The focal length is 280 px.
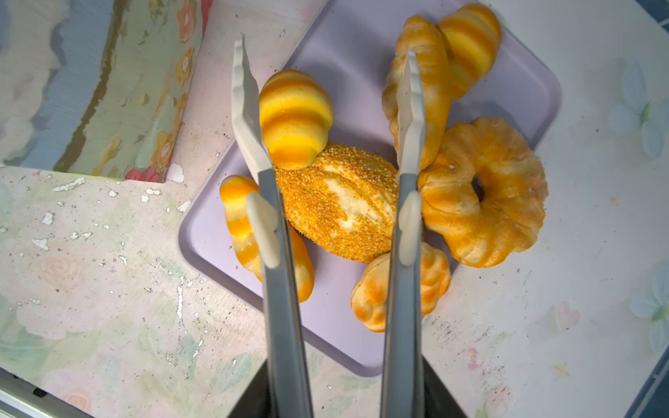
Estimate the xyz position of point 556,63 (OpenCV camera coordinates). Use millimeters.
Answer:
(260, -160, 320)

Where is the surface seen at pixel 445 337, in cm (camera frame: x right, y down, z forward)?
(13.2, 14.3, 32.7)

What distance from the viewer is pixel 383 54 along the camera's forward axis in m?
0.298

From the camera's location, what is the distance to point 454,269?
32.1 centimetres

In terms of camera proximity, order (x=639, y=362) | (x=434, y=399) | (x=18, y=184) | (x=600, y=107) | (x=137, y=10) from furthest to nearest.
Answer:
(x=639, y=362) → (x=600, y=107) → (x=18, y=184) → (x=137, y=10) → (x=434, y=399)

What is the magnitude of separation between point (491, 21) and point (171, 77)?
0.299 meters

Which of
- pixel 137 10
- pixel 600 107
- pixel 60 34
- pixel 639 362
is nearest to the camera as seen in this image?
pixel 60 34

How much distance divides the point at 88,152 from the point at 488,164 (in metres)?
0.333

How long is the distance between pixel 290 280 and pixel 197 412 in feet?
1.084

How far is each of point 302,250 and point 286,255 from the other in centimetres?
19.6

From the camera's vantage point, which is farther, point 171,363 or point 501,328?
point 501,328

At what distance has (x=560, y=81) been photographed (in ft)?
1.057

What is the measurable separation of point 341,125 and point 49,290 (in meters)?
0.335

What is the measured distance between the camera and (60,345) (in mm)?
290

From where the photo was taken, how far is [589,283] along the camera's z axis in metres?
0.341

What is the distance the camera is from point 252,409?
0.070m

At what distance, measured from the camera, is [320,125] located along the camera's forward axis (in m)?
0.241

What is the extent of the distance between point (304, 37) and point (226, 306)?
0.274 meters

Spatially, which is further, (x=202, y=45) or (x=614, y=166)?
(x=614, y=166)

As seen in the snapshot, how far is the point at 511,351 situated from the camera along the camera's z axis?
336 mm

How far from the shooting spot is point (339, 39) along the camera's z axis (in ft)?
0.959

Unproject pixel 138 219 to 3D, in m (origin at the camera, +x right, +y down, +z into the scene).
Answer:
(-0.200, 0.010, 0.289)

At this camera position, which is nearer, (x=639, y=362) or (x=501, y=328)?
(x=501, y=328)
